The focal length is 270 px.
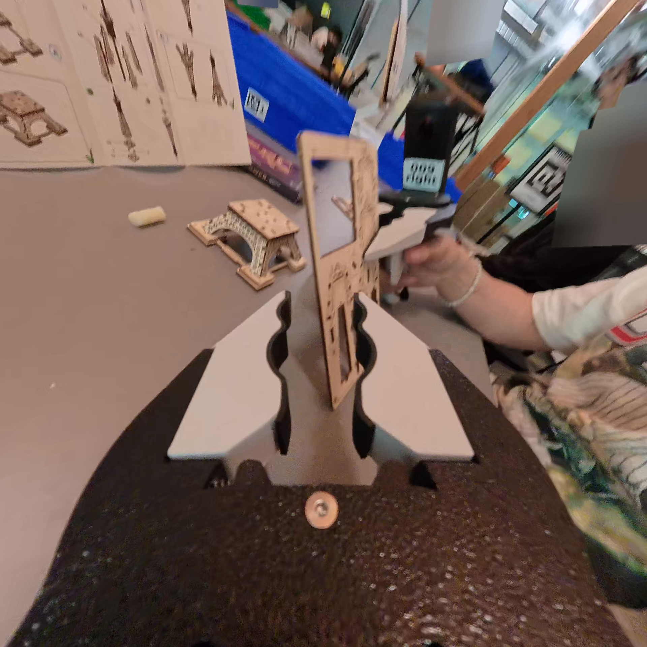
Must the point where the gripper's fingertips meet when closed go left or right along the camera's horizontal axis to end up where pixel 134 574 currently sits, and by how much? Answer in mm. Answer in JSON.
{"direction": "left", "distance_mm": 30}

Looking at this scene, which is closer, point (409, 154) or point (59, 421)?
point (59, 421)

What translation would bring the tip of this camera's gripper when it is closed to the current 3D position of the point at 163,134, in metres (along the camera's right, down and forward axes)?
(-0.153, -0.167, 0.108)

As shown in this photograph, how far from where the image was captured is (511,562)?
4.4 centimetres

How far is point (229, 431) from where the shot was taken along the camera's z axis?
0.068 metres

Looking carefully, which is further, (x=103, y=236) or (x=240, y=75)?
(x=240, y=75)

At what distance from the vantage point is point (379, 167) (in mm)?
787

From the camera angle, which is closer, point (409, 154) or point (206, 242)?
point (206, 242)

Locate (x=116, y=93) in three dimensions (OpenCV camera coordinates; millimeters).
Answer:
(-169, -187, 221)

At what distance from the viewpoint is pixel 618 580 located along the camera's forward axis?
0.743 ft

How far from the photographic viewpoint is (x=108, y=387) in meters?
0.134

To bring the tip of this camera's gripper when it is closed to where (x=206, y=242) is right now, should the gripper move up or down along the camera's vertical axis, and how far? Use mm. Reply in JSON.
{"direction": "up", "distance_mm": 55}

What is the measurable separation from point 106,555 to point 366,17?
2.613m

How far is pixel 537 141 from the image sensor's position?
4466 mm

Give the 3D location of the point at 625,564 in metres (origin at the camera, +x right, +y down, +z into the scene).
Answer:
(0.249, 0.199, 0.224)

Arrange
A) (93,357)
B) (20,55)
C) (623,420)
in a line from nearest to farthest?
(93,357) → (20,55) → (623,420)

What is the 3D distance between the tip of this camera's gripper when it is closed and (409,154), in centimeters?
21.5

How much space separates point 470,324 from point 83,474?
1.485ft

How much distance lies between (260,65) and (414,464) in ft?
1.965

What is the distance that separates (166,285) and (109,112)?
16.2 centimetres

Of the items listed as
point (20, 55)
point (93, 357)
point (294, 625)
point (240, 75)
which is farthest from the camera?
point (240, 75)

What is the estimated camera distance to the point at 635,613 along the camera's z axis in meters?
0.226

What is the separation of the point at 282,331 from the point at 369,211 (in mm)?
129

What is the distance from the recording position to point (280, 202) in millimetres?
361

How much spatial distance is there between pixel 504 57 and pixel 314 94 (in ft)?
20.496

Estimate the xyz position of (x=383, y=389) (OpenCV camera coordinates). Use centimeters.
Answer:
(1.8, 1.9, 8.0)

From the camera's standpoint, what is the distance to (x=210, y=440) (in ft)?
0.216
